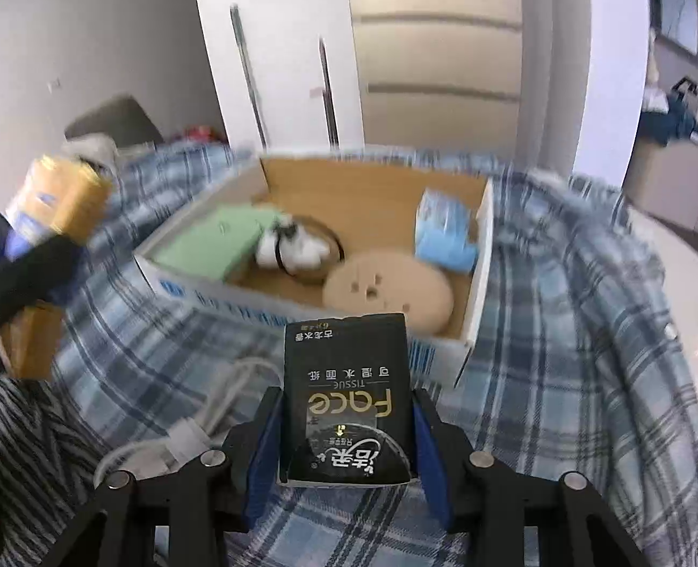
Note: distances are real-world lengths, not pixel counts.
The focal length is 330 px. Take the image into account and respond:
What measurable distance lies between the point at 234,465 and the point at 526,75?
1707 mm

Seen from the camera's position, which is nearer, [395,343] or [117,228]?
[395,343]

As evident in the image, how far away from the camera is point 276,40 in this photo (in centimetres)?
129.3

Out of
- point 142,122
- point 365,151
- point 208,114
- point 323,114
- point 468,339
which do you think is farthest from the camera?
point 208,114

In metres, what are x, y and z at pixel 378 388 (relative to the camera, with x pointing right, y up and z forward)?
(0.010, -0.035, 0.106)

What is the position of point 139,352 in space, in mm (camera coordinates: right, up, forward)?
(-155, -48, 205)

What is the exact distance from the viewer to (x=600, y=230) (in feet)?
0.677

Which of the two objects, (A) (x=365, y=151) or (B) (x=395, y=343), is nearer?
(B) (x=395, y=343)

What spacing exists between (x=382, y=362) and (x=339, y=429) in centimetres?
2.7

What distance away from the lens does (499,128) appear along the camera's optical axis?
90.6cm

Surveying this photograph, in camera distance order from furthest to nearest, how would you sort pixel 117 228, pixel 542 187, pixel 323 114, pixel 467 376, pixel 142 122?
pixel 323 114
pixel 142 122
pixel 117 228
pixel 542 187
pixel 467 376

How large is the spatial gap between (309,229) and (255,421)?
0.195m

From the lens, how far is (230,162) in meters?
0.450

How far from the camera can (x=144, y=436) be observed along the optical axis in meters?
0.156

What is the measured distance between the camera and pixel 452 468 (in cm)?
7.0

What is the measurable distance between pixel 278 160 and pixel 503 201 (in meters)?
0.236

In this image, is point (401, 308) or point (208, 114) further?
point (208, 114)

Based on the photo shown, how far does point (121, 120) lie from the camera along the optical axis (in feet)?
2.594

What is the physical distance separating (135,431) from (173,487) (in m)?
0.138

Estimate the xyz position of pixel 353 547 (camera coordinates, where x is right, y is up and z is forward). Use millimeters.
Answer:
(3, -116, 112)

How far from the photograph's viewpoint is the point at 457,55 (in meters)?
0.796

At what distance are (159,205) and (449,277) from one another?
336 millimetres

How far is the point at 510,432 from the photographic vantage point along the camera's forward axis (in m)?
0.145
